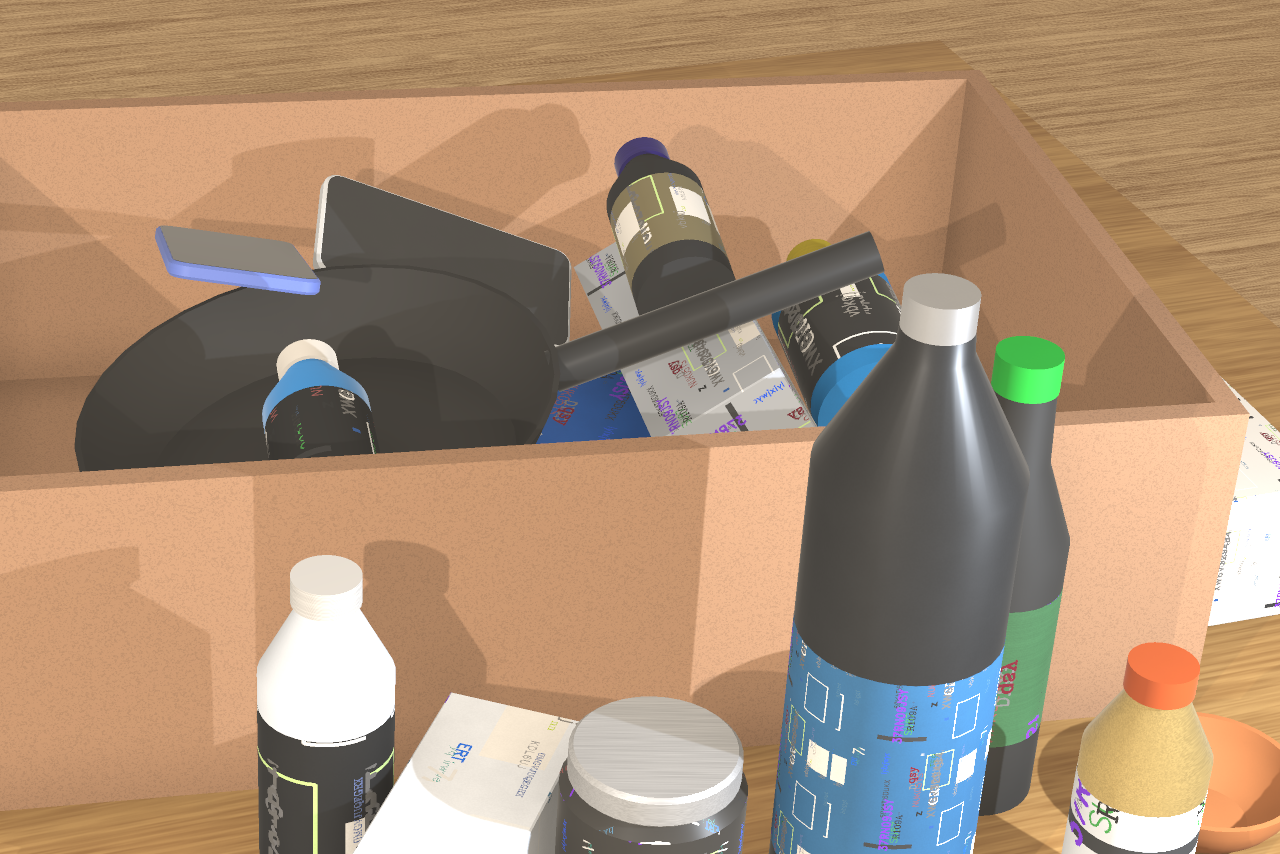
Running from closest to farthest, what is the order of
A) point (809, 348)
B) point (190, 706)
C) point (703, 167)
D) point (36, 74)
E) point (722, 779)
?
point (722, 779) < point (190, 706) < point (809, 348) < point (703, 167) < point (36, 74)

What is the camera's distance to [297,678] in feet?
3.735

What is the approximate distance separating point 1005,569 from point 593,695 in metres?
0.260

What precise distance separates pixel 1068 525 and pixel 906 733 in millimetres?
213

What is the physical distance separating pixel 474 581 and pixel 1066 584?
287mm

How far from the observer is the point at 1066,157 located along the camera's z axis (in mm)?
1923

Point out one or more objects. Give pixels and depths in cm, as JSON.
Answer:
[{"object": "phone", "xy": [441, 245], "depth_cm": 150.2}, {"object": "bottle", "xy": [663, 227], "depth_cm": 140.4}]

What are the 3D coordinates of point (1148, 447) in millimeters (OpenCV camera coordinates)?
(236, 10, 1276)

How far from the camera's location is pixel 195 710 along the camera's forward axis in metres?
1.238

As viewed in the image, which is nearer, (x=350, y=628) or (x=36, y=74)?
(x=350, y=628)

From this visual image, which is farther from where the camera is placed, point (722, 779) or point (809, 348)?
point (809, 348)

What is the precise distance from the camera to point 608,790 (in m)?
1.125

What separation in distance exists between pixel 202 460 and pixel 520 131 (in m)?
0.294

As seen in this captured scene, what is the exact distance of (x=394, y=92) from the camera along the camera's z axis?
1.536m

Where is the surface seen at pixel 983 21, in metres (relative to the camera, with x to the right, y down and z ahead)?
(0.519, -0.613, 4.151)

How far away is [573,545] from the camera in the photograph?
1.236 metres

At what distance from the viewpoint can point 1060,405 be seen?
148.3cm

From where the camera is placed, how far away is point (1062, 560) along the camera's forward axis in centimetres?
122.5
